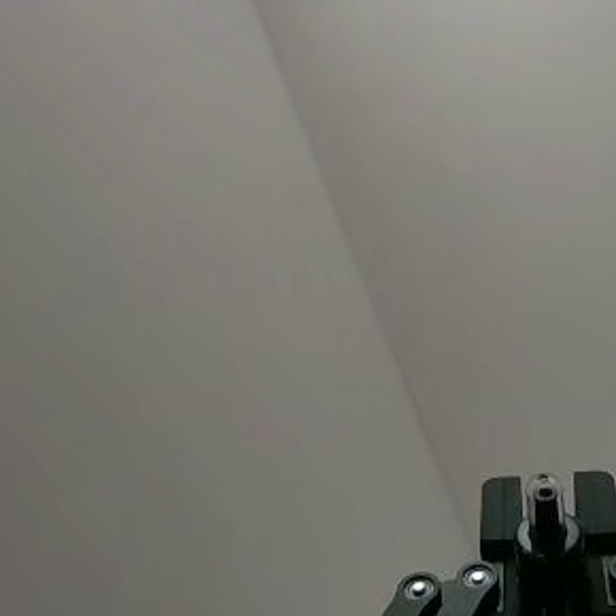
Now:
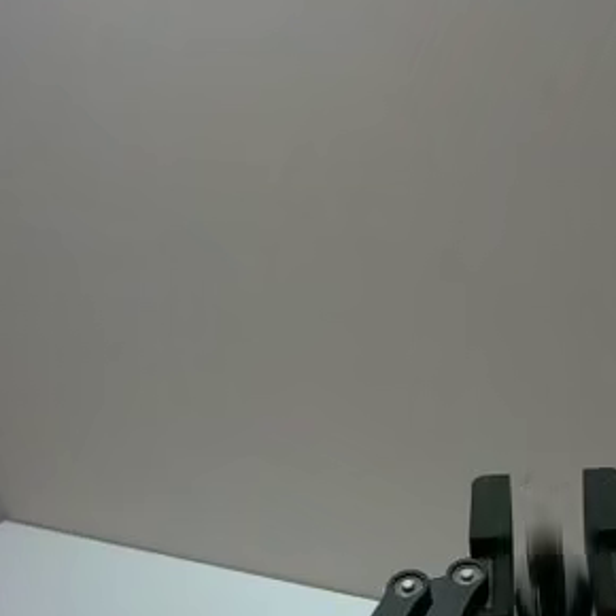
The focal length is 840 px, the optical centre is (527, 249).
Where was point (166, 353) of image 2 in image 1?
[614, 458]
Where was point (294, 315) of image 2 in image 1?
out of view
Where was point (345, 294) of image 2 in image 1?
out of view
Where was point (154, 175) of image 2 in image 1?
[592, 320]
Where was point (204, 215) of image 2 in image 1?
out of view
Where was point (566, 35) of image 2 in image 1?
out of view
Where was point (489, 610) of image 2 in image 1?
on the gripper
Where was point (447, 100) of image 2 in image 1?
out of view
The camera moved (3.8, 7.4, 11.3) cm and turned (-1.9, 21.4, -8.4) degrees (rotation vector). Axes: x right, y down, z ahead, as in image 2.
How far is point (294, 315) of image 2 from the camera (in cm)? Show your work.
Match in image 1: out of view, so can't triangulate
Depth by eye ≈ 53.6 cm
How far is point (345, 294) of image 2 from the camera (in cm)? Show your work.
Match in image 1: out of view, so can't triangulate
Depth by eye ≈ 51.2 cm
